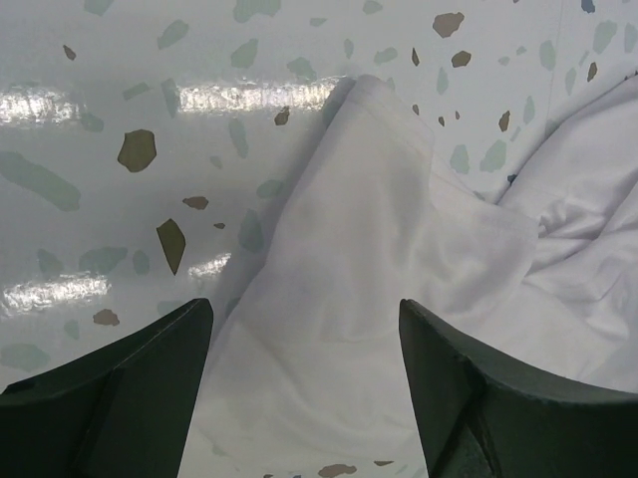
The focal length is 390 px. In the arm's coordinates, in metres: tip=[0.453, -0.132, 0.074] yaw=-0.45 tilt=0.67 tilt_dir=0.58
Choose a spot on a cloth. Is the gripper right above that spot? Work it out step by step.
Cloth: pixel (304, 388)
Going straight down, the gripper lands at: (265, 261)
Error right in the picture ~ 0.019 m
Error up in the picture ~ -0.079 m
Picture right, in the arm's axes = (cos(yaw), sin(yaw)) = (cos(-0.45), sin(-0.45)) = (0.900, -0.435)
Picture up, in the arm's axes = (-sin(yaw), cos(yaw)) = (0.435, 0.900)
Move = error right * picture right + error up * picture up = 0.019 * (0.900, -0.435) + (-0.079) * (0.435, 0.900) = (-0.017, -0.079) m
Target = tip + move = (0.453, -0.132) + (-0.017, -0.079) = (0.436, -0.211) m
Distance to move = sqrt((-0.017)**2 + (-0.079)**2) = 0.081 m
Lined up (within 0.02 m)? 0.081 >= 0.02, so no
